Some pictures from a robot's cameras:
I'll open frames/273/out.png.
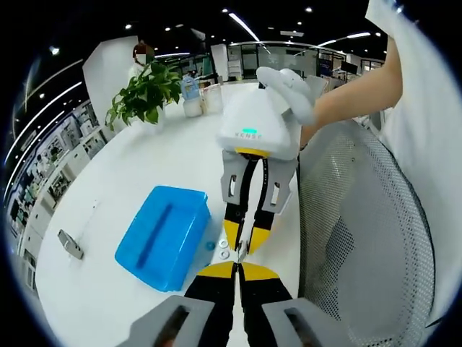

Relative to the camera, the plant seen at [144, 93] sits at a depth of 0.409 m.
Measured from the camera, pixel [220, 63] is 4.141 m away.
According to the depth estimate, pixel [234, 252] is 0.220 m from the camera.
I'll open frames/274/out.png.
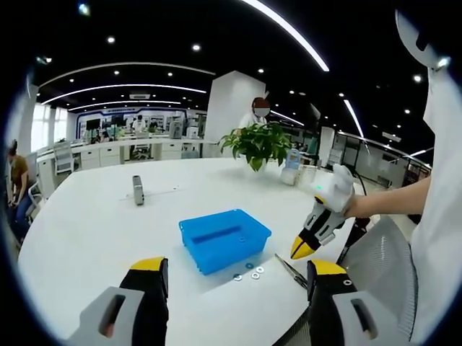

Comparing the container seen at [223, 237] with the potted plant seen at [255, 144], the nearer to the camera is the container.
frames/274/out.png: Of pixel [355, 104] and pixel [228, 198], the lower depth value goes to pixel [228, 198].
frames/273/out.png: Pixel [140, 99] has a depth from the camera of 0.436 m.
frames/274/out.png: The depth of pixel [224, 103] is 2.771 m.
